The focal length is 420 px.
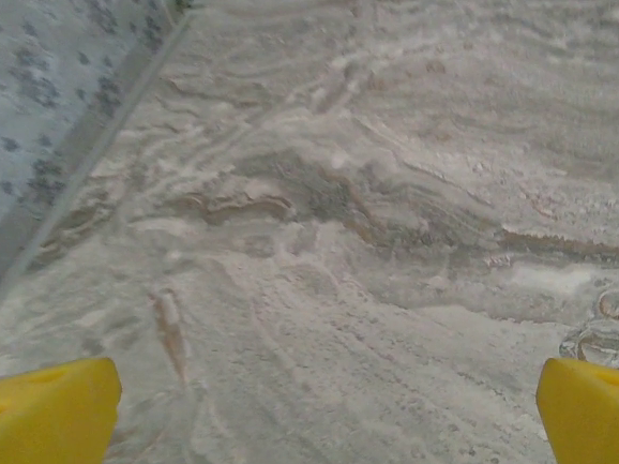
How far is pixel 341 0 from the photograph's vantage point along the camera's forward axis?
1.264ft

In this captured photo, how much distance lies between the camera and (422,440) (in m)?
0.164

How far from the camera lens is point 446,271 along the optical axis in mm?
204

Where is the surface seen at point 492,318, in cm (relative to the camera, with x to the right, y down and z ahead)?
(8.2, 3.9, 18.6)

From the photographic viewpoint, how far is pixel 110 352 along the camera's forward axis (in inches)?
8.47

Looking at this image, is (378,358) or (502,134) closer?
(378,358)

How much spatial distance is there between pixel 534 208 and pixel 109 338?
0.231m

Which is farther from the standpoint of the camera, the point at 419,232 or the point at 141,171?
the point at 141,171

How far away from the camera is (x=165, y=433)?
7.33 inches

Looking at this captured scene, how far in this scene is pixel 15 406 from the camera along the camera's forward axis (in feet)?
0.229

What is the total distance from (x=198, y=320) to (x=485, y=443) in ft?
0.462

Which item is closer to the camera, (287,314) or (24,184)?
(287,314)

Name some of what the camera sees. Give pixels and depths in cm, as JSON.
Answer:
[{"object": "patterned wall", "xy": [38, 64], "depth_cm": 35.0}]

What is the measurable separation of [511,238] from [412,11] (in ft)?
0.783

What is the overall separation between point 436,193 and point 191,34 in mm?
300

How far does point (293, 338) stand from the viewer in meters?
0.200

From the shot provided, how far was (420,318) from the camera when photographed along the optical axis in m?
0.193

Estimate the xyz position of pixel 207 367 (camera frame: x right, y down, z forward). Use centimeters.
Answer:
(-4.8, 6.4, 20.0)
